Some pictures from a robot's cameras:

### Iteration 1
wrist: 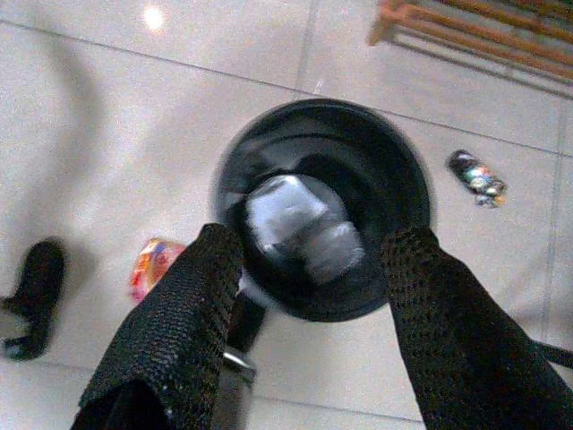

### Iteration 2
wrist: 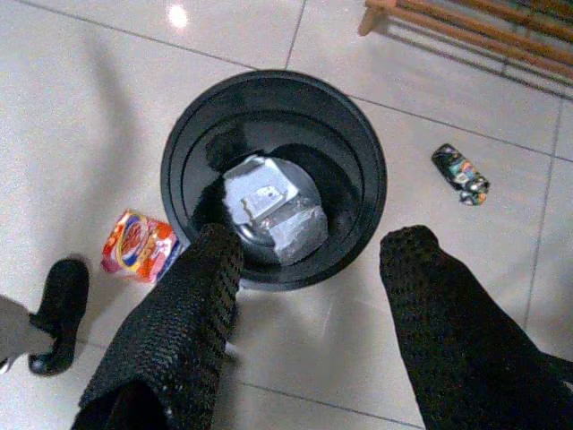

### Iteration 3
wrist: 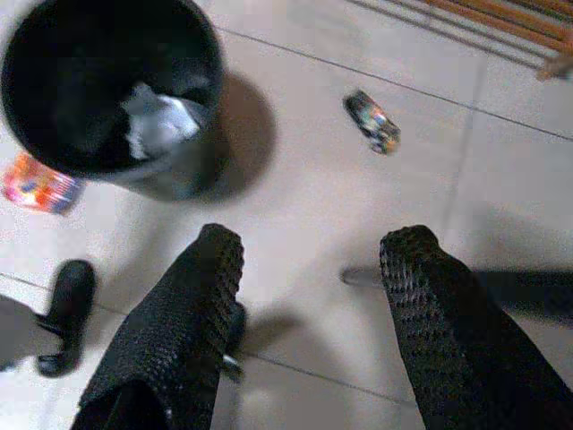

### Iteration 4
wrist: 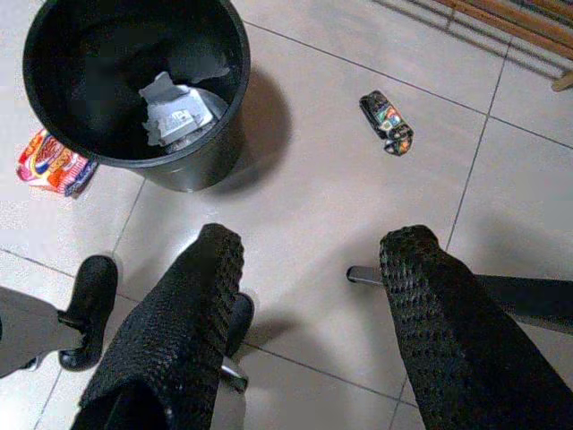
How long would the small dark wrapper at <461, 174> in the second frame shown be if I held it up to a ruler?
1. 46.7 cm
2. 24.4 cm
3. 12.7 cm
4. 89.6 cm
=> 3. 12.7 cm
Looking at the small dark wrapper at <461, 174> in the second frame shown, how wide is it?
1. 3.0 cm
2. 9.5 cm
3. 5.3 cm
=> 3. 5.3 cm
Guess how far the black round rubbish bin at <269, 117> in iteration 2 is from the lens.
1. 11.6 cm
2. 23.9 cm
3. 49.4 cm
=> 3. 49.4 cm
